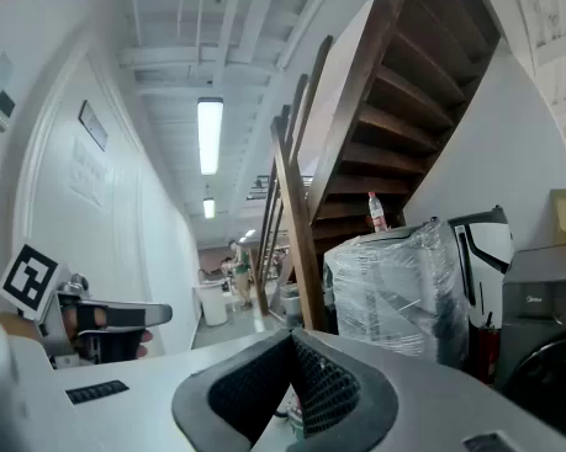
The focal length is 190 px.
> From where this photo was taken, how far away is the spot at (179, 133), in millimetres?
roughly 1936 millimetres
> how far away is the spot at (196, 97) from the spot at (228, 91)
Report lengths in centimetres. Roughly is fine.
roughly 32 centimetres
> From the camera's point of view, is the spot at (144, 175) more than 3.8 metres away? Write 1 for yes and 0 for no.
0
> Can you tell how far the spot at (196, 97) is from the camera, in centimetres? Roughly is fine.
roughly 154 centimetres
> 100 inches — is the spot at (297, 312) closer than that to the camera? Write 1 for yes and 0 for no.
1
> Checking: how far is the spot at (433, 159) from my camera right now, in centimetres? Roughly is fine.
roughly 150 centimetres
